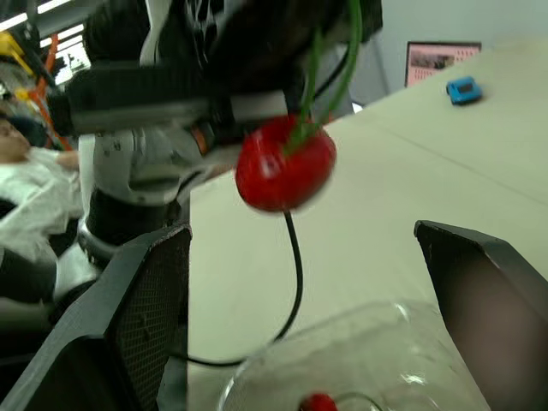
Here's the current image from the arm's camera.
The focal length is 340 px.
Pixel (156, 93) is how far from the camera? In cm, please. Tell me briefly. Pixel (156, 93) has a depth from the camera of 9.6 cm.
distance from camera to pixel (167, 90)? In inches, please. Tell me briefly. Looking through the camera, pixel (167, 90) is about 3.8 in away.
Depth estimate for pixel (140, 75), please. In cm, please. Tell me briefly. The distance between the lens and pixel (140, 75) is 9.5 cm.
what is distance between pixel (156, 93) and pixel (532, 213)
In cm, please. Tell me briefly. The distance from pixel (156, 93) to pixel (532, 213) is 35.9 cm.
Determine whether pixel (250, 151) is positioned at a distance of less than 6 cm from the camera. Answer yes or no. No.
